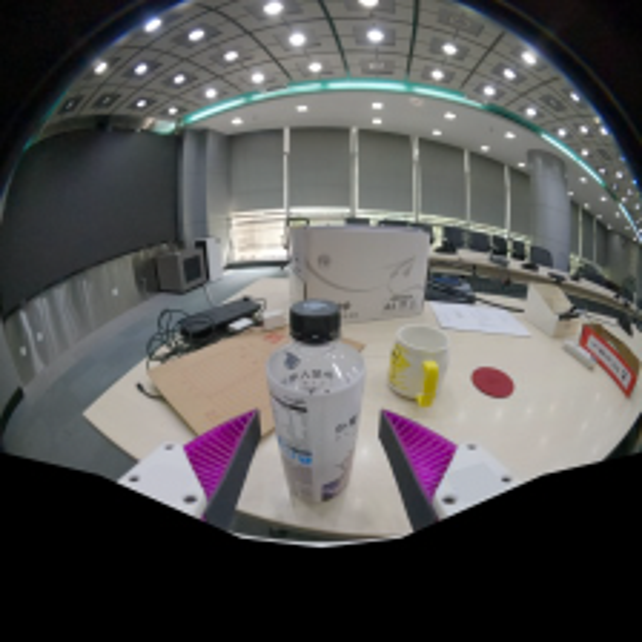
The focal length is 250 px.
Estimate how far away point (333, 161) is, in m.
4.434
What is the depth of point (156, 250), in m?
3.349
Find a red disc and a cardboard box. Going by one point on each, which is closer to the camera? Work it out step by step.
Red disc: pixel (491, 382), depth ~ 35.2 cm
Cardboard box: pixel (368, 273), depth ~ 54.4 cm
Comparison: 35.2 < 54.4
Answer: red disc
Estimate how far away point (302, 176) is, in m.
4.550
